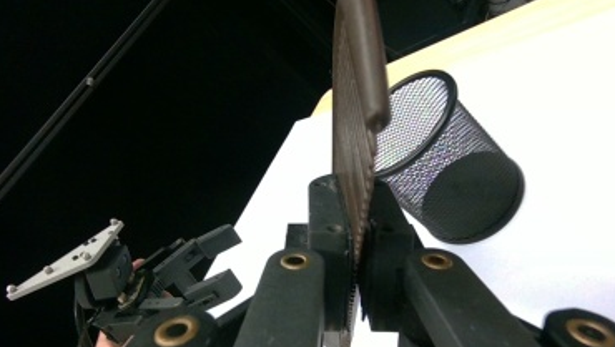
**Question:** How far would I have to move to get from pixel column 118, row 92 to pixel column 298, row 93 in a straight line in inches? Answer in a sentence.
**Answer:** Measured in 3D, the distance from pixel column 118, row 92 to pixel column 298, row 93 is 27.5 inches.

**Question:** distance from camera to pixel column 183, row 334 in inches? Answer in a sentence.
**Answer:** From where the picture was taken, pixel column 183, row 334 is about 2.4 inches away.

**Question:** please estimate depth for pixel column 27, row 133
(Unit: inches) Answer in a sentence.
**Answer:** Relative to the camera, pixel column 27, row 133 sits at a depth of 41.0 inches.

